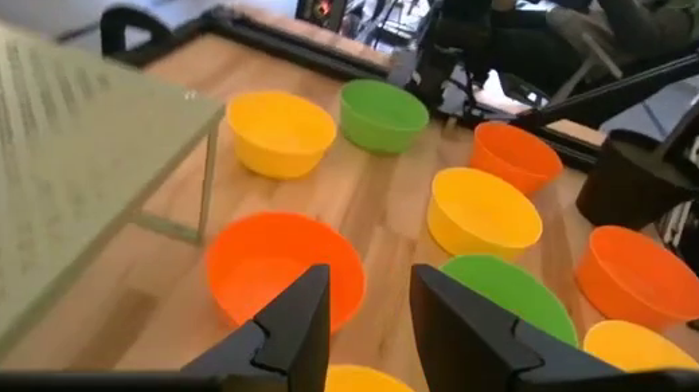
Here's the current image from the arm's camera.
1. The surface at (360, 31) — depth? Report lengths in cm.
307.4 centimeters
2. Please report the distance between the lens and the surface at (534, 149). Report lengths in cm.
60.9 centimeters
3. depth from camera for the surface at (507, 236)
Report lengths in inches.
18.8 inches
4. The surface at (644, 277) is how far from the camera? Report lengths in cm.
49.0 centimeters
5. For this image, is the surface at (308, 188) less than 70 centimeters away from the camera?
yes
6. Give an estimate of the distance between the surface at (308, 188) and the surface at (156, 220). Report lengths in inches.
6.3 inches
